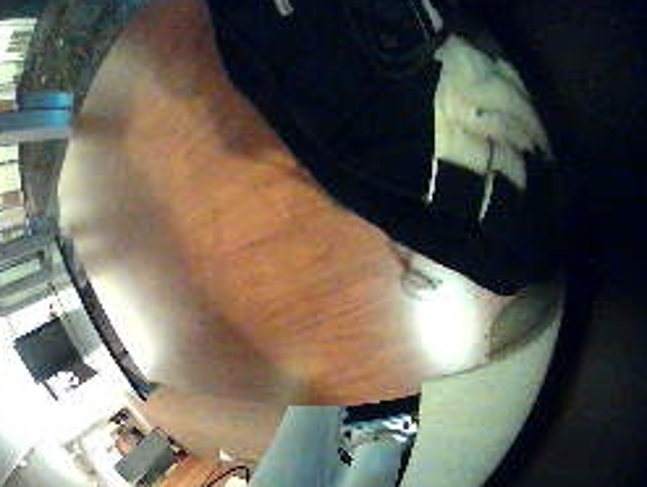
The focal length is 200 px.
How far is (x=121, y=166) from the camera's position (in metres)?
0.151

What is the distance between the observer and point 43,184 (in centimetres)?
32.5

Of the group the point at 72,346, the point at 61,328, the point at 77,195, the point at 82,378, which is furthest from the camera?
the point at 82,378

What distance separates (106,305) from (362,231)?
52.7 centimetres

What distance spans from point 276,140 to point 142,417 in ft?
21.557

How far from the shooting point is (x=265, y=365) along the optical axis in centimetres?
20.3

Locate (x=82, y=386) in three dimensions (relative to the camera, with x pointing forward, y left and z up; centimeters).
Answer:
(145.4, 518.3, -382.6)

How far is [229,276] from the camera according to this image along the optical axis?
0.579 feet

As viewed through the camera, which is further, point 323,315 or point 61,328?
point 61,328

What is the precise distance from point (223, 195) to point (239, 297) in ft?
0.340

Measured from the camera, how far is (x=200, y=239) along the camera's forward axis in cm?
16.9

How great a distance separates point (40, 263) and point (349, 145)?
3801mm

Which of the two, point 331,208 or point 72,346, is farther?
point 72,346

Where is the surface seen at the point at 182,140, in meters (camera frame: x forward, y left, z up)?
(0.142, 0.123, 0.106)

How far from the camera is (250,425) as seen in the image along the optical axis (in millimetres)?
1462

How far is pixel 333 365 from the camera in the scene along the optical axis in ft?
0.626

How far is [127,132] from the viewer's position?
0.454ft

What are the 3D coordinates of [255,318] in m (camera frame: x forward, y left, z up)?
(0.186, 0.064, -0.077)

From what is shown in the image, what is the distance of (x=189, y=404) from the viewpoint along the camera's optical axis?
1.580 metres

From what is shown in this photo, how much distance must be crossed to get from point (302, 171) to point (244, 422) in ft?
7.793

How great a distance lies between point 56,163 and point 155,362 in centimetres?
146.0

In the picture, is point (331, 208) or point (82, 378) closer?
point (331, 208)

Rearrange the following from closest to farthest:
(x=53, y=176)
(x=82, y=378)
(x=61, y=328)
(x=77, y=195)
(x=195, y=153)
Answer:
1. (x=195, y=153)
2. (x=77, y=195)
3. (x=53, y=176)
4. (x=61, y=328)
5. (x=82, y=378)
